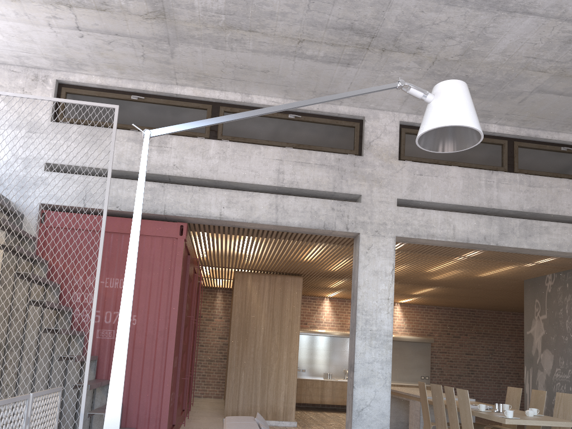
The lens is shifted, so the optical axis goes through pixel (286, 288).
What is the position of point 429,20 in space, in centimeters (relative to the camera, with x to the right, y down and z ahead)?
(153, -287, 524)

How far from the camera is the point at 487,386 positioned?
15114 mm

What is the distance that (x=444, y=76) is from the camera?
6255mm

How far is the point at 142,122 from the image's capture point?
6.83m

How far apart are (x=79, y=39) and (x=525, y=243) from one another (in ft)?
21.7

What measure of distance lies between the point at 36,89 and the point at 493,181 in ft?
21.6

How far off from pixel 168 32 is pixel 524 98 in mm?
4705

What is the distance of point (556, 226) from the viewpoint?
24.0 ft

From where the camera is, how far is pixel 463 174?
7.23 meters

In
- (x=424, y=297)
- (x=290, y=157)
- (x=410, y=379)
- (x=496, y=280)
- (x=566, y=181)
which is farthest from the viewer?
(x=410, y=379)

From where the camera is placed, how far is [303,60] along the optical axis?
6100mm

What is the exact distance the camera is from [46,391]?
475cm

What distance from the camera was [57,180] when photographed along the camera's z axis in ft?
21.3

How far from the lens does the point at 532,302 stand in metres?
9.57

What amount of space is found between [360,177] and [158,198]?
9.34 feet

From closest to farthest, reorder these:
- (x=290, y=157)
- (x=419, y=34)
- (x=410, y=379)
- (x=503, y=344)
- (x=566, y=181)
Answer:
(x=419, y=34) < (x=290, y=157) < (x=566, y=181) < (x=410, y=379) < (x=503, y=344)

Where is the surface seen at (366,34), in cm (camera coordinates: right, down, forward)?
(91, -287, 553)

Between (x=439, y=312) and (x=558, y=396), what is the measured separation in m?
8.10

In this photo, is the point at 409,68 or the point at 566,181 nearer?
the point at 409,68

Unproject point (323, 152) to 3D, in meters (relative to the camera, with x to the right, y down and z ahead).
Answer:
(0.53, -1.94, 7.00)

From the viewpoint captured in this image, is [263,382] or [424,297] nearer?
[263,382]

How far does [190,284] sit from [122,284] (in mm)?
2009

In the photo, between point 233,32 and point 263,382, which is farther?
point 263,382
